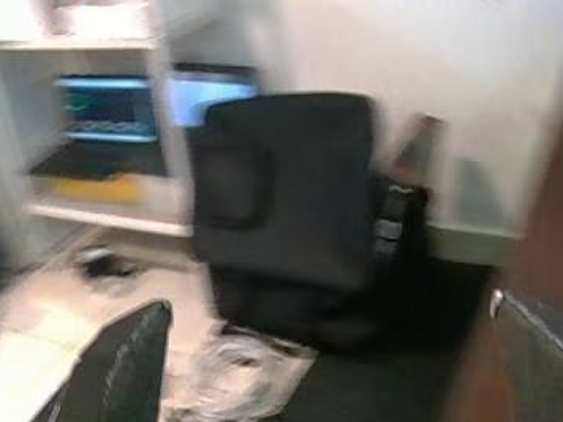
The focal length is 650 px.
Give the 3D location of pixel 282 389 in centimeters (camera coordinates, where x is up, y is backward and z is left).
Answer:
(-33.0, -116.9, -0.1)

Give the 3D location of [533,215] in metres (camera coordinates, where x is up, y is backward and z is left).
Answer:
(-0.003, -0.408, -0.161)

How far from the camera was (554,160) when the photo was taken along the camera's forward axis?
1.529ft

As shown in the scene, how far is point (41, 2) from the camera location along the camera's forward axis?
132.7cm

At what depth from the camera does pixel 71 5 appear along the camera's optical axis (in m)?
1.30

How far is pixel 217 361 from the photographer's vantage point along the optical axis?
125.8 centimetres

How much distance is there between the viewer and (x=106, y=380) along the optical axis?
0.269 feet

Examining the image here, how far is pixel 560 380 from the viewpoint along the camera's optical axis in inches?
3.37

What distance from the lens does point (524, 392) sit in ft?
0.32

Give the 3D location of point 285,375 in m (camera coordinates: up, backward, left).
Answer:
(-0.310, -1.196, -0.007)

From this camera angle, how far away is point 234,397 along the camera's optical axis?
3.809 ft

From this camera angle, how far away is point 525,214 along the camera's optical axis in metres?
0.41
